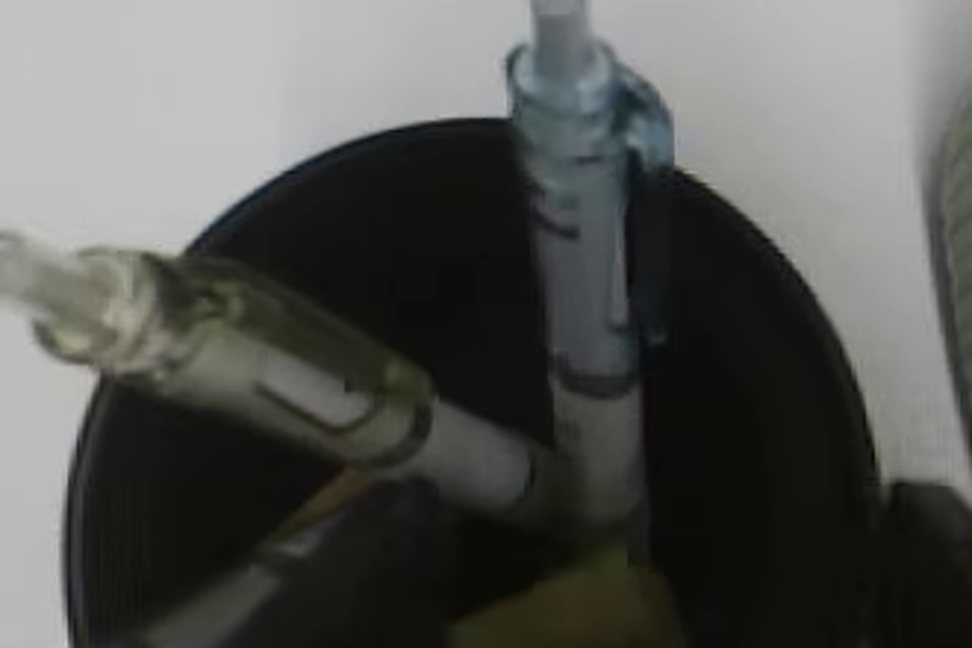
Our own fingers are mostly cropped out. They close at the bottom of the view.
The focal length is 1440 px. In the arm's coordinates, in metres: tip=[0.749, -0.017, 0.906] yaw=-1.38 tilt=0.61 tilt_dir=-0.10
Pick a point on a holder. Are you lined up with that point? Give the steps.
Holder: at (840, 399)
Where the gripper would land, going straight down: (543, 581)
Offset right in the image ≈ 0.027 m
Offset up in the image ≈ 0.021 m
Image right, in the arm's axes = (cos(yaw), sin(yaw)) = (cos(-1.38), sin(-1.38)) = (0.190, -0.982)
Image up, in the arm's axes = (-sin(yaw), cos(yaw)) = (0.982, 0.190)
Move = offset right · image right + offset up · image up = 0.027 · (0.190, -0.982) + 0.021 · (0.982, 0.190) = (0.026, -0.023) m
New position = tip + move = (0.749, -0.017) + (0.026, -0.023) = (0.775, -0.040) m
Distance to move = √(0.026² + (-0.023)²) = 0.035 m
Lined up (within 0.02 m)? 0.035 ≥ 0.02, so no
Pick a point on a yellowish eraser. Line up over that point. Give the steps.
Yellowish eraser: at (555, 637)
Where the gripper would land, going straight down: (543, 581)
Offset right in the image ≈ 0.002 m
Offset up in the image ≈ -0.006 m
Image right, in the arm's axes = (cos(yaw), sin(yaw)) = (cos(-1.38), sin(-1.38)) = (0.190, -0.982)
Image up, in the arm's axes = (-sin(yaw), cos(yaw)) = (0.982, 0.190)
Move = offset right · image right + offset up · image up = 0.002 · (0.190, -0.982) + (-0.006) · (0.982, 0.190) = (-0.006, -0.003) m
New position = tip + move = (0.749, -0.017) + (-0.006, -0.003) = (0.743, -0.020) m
Distance to move = √((-0.006)² + (-0.003)²) = 0.007 m
Lined up already (within 0.02 m)? 0.007 < 0.02, so yes
